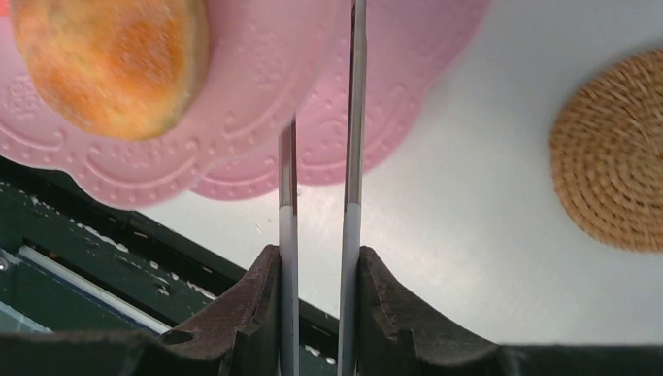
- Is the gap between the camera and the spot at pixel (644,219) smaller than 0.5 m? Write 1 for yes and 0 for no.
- 1
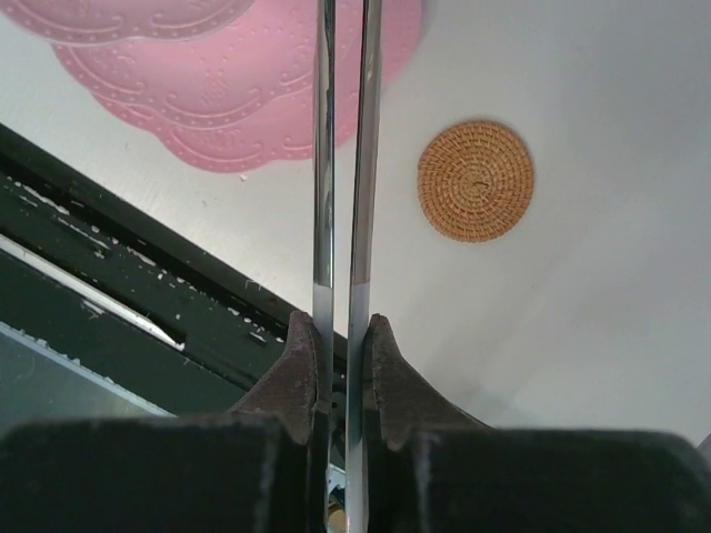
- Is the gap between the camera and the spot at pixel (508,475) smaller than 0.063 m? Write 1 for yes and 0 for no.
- 1
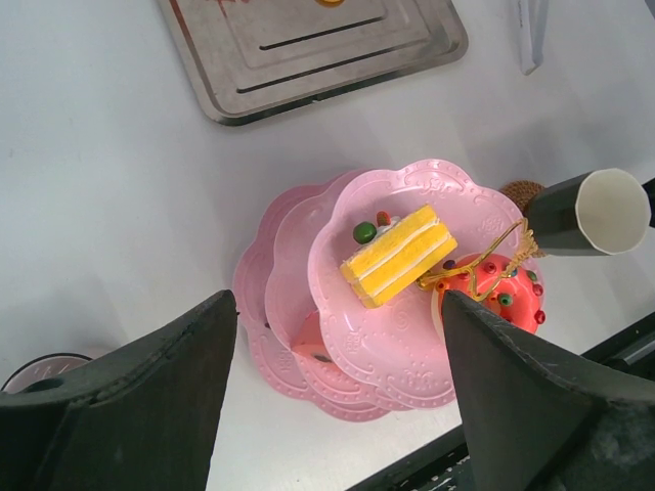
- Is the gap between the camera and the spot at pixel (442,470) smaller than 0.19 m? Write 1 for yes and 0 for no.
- 0
